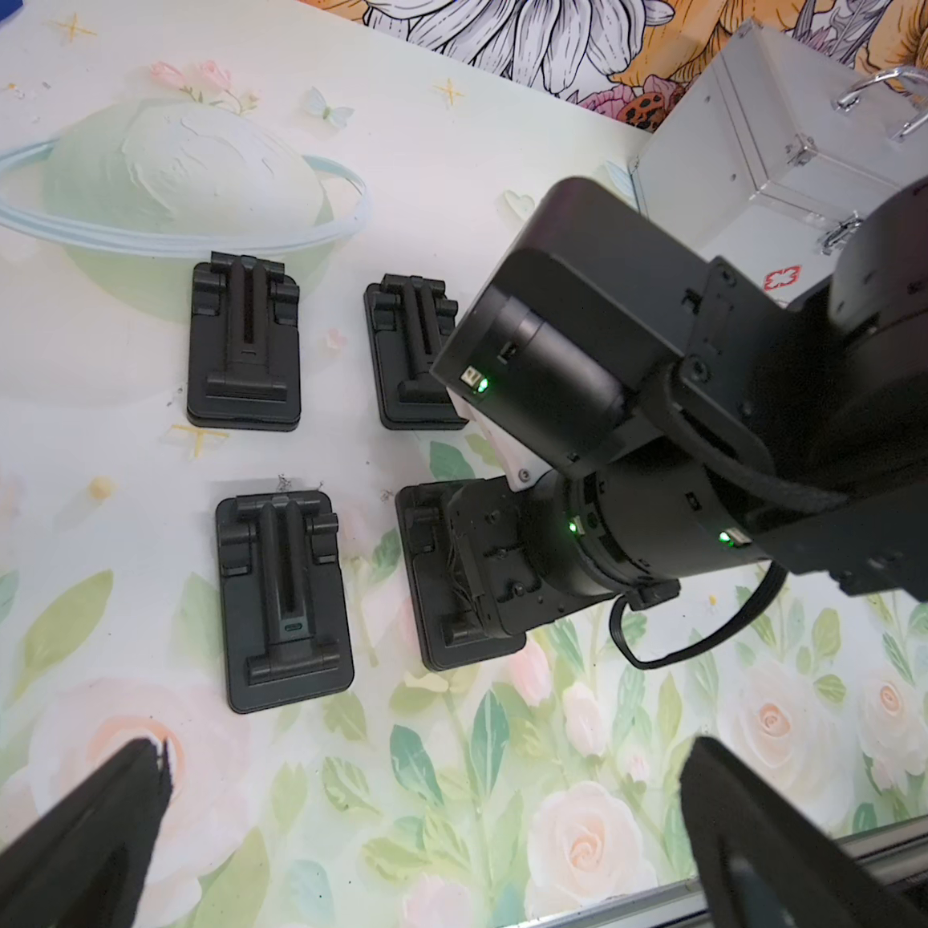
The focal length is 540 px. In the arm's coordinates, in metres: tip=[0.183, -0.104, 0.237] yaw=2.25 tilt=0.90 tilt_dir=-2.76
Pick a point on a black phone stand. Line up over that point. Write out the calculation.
Black phone stand: at (277, 532)
Where the gripper would land: (283, 718)
Gap right in the image ≈ -0.015 m
Gap up in the image ≈ 0.093 m
Image right, in the arm's axes = (cos(yaw), sin(yaw)) = (cos(2.25), sin(2.25)) = (-0.628, 0.778)
Image up, in the arm's axes = (-sin(yaw), cos(yaw)) = (-0.778, -0.628)
Move = gap right · image right + gap up · image up = -0.015 · (-0.628, 0.778) + 0.093 · (-0.778, -0.628) = (-0.063, -0.070) m
Target = tip + move = (0.183, -0.104) + (-0.063, -0.070) = (0.120, -0.174) m
Distance to move = √((-0.063)² + (-0.070)²) = 0.094 m
Lined up already (within 0.02 m)? 0.094 ≥ 0.02, so no
